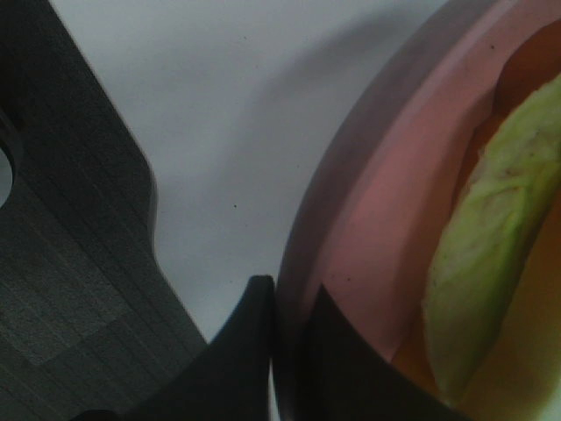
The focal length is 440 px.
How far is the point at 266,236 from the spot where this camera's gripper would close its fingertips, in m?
0.146

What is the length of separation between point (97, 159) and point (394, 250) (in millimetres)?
937

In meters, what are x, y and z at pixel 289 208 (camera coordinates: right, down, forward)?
(0.005, 0.009, 0.265)

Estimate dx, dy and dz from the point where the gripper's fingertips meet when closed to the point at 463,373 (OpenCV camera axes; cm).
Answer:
(5.2, 2.0, 0.6)

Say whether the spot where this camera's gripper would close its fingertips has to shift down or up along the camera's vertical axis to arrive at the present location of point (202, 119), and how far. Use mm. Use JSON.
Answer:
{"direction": "up", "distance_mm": 70}

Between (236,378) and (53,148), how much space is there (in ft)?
3.193

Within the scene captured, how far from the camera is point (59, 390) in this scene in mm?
1137

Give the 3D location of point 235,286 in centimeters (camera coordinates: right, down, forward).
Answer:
(-2.8, 5.7, 27.0)

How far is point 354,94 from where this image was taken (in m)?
0.252

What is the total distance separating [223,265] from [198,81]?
0.108 m

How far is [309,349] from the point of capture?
0.084m

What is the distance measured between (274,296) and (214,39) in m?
0.152

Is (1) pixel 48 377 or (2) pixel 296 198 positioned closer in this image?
(2) pixel 296 198

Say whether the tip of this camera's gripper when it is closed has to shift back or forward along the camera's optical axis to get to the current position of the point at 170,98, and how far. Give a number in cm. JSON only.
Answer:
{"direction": "forward", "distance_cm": 9.7}

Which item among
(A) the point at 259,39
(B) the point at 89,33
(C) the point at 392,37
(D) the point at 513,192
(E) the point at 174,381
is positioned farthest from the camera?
(C) the point at 392,37

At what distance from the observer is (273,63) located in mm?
228

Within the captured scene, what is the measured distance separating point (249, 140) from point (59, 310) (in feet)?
3.313

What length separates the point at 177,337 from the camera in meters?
1.199

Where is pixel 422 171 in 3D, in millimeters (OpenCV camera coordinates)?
(37, -6, 117)

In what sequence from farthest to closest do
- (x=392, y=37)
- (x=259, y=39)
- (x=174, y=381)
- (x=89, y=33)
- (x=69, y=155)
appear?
(x=69, y=155)
(x=392, y=37)
(x=259, y=39)
(x=89, y=33)
(x=174, y=381)

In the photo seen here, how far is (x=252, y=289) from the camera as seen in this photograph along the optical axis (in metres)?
0.105

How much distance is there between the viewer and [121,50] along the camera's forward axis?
0.201m

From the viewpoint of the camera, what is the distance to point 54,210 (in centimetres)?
96.8

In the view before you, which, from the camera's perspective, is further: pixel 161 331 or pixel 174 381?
pixel 161 331

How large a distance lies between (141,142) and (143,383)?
1.183m

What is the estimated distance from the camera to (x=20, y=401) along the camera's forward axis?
3.620 ft
